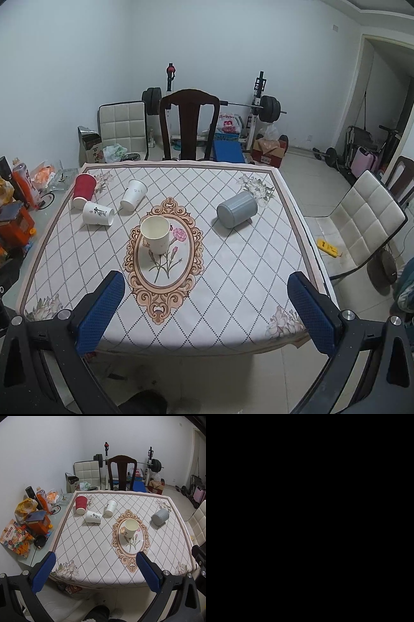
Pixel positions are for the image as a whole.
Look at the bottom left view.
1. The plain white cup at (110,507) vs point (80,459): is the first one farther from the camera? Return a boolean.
false
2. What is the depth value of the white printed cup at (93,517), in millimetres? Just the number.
541
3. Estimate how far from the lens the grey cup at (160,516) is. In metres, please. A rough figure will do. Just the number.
0.50
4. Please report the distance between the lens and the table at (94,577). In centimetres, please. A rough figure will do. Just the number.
37
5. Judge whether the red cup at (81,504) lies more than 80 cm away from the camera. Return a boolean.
false
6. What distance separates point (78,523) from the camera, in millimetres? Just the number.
586
